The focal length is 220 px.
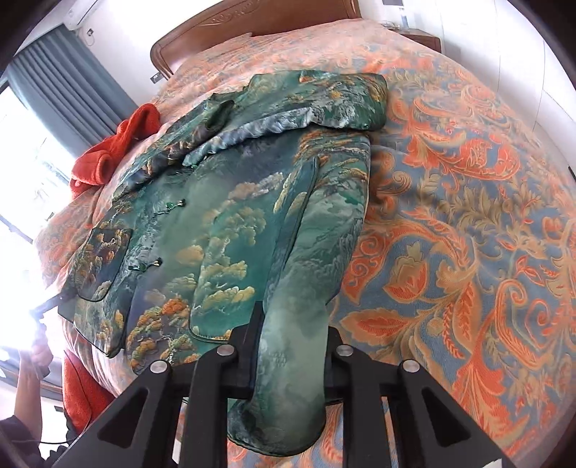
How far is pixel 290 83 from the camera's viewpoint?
0.353 meters

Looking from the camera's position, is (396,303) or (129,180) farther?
(129,180)

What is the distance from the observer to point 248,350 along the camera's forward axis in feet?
0.263

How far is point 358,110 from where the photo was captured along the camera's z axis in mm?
215

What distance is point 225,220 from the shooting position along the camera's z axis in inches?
8.86

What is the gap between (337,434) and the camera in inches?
4.48

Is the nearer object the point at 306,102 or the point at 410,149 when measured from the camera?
the point at 410,149

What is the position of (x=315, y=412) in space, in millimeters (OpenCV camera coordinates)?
(11, 58, 62)

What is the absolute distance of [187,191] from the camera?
0.922 feet

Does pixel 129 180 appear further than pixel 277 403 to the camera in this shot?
Yes

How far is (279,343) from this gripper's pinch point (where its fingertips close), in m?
0.052

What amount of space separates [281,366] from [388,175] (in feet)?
0.649

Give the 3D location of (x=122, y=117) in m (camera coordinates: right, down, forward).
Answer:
(-1.798, -1.460, 1.651)

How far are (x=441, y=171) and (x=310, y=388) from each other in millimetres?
236

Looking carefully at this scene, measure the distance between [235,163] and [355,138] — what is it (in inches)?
6.07

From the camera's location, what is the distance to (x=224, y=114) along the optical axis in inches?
13.57

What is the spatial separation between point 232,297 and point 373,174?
0.174 m

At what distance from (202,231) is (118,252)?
21.0 centimetres

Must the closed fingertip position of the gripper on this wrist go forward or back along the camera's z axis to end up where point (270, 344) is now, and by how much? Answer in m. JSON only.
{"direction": "back", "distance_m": 0.052}

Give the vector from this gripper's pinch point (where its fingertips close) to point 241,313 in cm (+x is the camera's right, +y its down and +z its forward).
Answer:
(-3.3, 1.3, 3.1)

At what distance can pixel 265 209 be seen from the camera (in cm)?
20.6

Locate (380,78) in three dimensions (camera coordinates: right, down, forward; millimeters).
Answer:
(163, -286, 264)

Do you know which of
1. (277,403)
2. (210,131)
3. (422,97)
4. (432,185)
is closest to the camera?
(277,403)

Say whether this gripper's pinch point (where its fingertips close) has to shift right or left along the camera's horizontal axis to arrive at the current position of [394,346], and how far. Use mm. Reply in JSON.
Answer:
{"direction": "right", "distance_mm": 74}

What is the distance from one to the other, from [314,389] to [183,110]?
0.829m

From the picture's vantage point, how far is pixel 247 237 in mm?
197

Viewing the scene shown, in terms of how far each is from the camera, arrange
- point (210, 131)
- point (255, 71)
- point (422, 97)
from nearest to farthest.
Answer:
point (422, 97) < point (210, 131) < point (255, 71)
